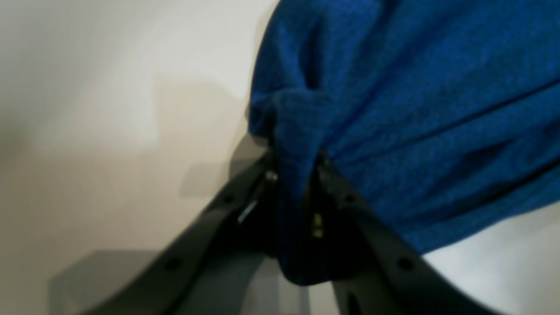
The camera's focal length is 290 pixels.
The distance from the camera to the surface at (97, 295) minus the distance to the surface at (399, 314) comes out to 0.066 meters.
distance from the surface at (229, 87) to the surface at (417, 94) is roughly 0.084 meters
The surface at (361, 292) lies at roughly 0.070 meters from the camera.
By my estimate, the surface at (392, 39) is 0.123 meters from the camera.
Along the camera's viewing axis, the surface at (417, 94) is 0.126 meters out.
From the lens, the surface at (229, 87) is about 0.130 meters away.
